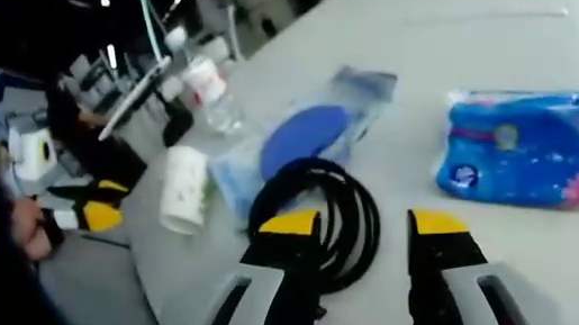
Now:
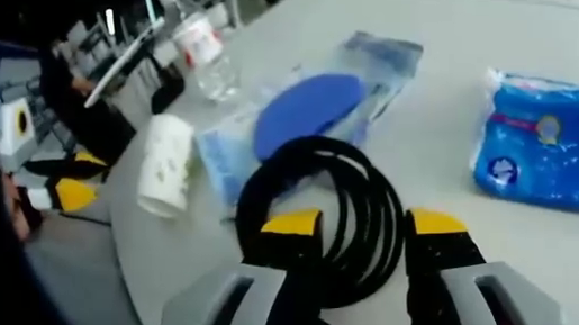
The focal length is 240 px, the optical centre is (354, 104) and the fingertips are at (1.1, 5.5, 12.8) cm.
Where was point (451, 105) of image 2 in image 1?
[422, 123]
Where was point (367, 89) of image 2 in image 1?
[351, 116]
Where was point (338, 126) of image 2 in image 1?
[328, 149]
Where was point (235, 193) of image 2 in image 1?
[246, 209]
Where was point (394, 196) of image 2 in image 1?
[372, 203]
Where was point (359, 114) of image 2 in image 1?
[344, 138]
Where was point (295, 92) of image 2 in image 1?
[291, 123]
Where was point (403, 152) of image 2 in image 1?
[380, 166]
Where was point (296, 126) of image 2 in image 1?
[294, 151]
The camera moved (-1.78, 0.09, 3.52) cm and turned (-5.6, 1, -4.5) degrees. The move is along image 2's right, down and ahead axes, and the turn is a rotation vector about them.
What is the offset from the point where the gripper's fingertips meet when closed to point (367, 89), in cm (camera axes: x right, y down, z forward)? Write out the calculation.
In image 1: (351, 116)
Lens distortion: small
Without the rotation = (351, 116) rotated by (5.6, -1, 4.5) degrees = (347, 92)
Disparity in x = 347 - 367 = -20 px
Pixels from centre = 347 - 354 = -7 px
Depth = (focal length * move right - pixels from centre * move ahead) / disparity = (240 * (-1.78) - (-7) * 3.52) / (-20) = (-427.2 - (-24.64)) / (-20) = -402.56 / (-20) = 20.1 cm
Right of the camera = (x - centre x) * depth / focal length = (367 - 354) * 20.1 / 240 = 1.1 cm
Down from the camera = (y - centre y) * depth / focal length = (89 - 104) * 20.1 / 240 = -1.3 cm
From the fingertips = (right, down, depth) - fingertips = (1.1, -1.3, 20.1) - (1.1, 5.5, 12.8) = (0.0, -6.8, 7.3) cm
If I closed now, would that point be between the fingertips? no
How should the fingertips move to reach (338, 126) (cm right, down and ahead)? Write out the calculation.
In image 1: (328, 149)
Lens distortion: too large to triangulate
Depth ~ 17.9 cm
Right of the camera = (x - centre x) * depth / focal length = (338 - 354) * 17.9 / 240 = -1.2 cm
Down from the camera = (y - centre y) * depth / focal length = (126 - 104) * 17.9 / 240 = 1.6 cm
From the fingertips = (right, down, depth) - fingertips = (-1.2, 1.6, 17.9) - (1.1, 5.5, 12.8) = (-2.3, -3.9, 5.1) cm
If I closed now, would that point be between the fingertips? no
